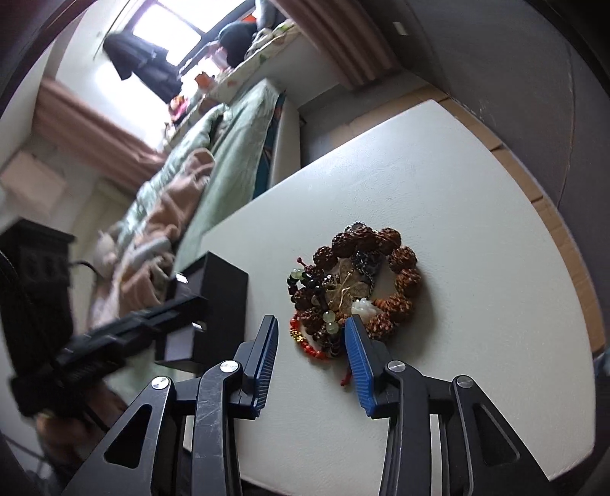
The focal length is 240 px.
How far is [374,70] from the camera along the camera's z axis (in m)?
1.094

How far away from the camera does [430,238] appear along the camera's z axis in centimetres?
15.1

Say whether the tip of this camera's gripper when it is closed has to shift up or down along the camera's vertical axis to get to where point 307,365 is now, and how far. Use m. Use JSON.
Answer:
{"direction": "down", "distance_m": 0.042}

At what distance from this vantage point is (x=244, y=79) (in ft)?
4.041

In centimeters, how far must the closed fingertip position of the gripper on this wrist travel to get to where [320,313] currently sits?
3.0

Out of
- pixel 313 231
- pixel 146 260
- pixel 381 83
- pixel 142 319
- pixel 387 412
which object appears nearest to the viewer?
pixel 387 412

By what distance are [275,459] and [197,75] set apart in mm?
2066

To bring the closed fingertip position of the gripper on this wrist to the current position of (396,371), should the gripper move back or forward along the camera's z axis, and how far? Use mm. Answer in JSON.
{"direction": "back", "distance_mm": 56}

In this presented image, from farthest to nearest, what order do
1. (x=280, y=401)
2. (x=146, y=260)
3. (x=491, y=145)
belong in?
(x=491, y=145), (x=146, y=260), (x=280, y=401)

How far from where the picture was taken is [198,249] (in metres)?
0.412

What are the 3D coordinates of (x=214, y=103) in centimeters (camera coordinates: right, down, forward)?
(-70.3, -119.2, 136.0)

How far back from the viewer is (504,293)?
10.1 centimetres

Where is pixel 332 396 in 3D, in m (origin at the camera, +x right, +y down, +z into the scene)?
(0.017, 0.093, 0.144)

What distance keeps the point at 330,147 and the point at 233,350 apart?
1.159 m

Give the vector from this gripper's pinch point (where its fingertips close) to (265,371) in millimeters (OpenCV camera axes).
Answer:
(-18, 6, -46)

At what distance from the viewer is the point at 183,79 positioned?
1.569 meters

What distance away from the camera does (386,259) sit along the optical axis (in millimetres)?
168

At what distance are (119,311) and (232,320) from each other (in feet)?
1.380

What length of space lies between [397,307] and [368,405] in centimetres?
7.4

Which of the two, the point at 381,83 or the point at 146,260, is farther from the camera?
the point at 381,83

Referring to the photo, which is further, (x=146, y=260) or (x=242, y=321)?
(x=146, y=260)

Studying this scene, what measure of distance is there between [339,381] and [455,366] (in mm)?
79

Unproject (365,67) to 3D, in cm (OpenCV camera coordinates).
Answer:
(36.1, -122.6, 106.5)

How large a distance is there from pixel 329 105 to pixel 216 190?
1323 mm

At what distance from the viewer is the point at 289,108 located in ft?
4.081

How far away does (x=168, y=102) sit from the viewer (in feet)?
4.998

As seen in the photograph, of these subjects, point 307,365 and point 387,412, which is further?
point 307,365
